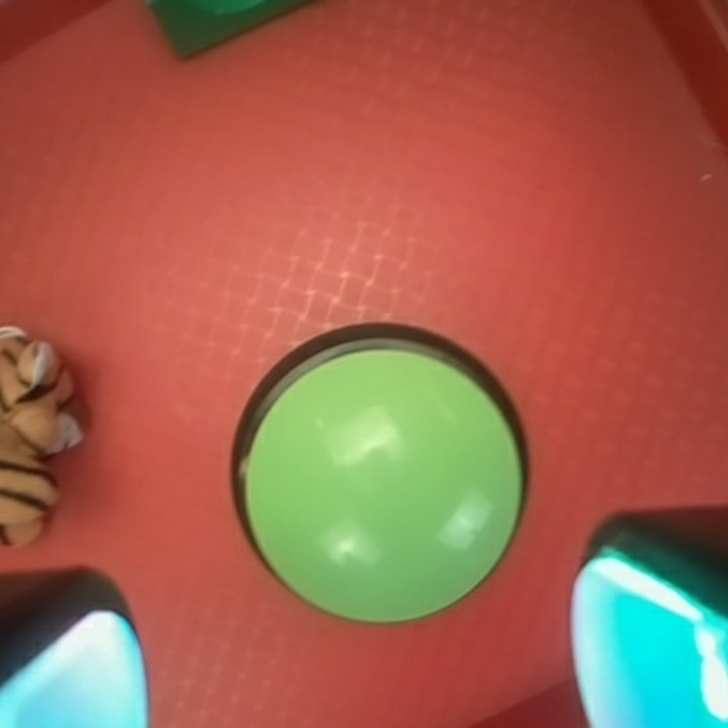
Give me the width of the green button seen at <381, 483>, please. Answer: Roughly 74 mm.
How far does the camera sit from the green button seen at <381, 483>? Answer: Roughly 147 mm.
